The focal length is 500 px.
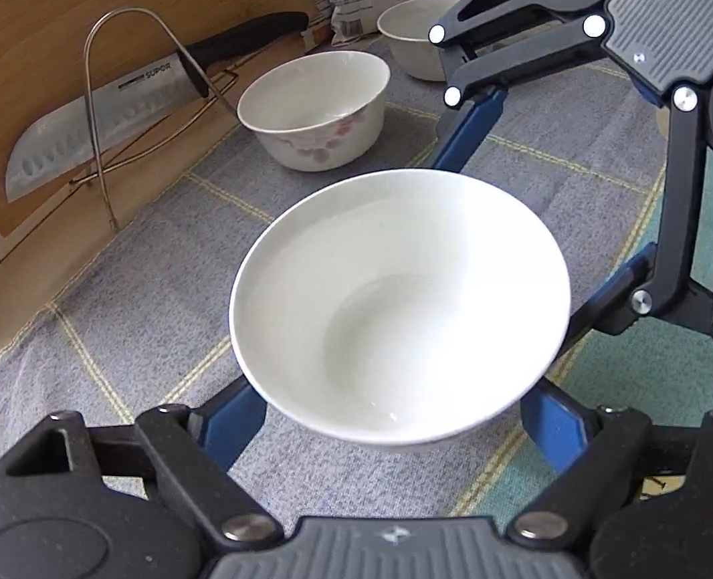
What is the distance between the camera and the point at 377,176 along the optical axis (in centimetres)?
18.7

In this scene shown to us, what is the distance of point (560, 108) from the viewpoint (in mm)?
353

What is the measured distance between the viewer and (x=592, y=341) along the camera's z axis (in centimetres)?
23.1

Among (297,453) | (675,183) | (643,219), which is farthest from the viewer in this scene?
(643,219)

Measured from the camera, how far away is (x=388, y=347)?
0.592 ft

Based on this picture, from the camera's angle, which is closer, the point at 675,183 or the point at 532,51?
the point at 675,183

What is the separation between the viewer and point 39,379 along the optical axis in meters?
0.28

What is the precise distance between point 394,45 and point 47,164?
29.3 centimetres

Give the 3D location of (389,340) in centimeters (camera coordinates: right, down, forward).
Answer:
(1.2, 1.9, 18.2)

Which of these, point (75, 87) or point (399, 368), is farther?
point (75, 87)

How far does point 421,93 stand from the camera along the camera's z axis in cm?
40.0

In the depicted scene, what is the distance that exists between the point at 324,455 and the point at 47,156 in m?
0.29

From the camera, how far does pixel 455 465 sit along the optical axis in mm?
210

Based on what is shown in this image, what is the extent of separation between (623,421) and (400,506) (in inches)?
5.34

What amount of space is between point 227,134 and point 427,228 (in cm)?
29.3

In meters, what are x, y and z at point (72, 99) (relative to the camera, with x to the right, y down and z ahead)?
(-0.221, -0.141, 0.320)

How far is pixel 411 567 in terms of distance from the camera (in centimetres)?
5.3

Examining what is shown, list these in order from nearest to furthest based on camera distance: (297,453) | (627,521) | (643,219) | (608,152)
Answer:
1. (627,521)
2. (297,453)
3. (643,219)
4. (608,152)

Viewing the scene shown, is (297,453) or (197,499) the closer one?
(197,499)

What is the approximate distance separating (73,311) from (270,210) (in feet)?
0.54

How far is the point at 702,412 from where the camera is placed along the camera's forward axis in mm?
192

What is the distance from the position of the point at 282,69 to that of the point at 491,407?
329 millimetres

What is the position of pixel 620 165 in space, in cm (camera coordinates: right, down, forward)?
(18.0, -8.4, 30.1)
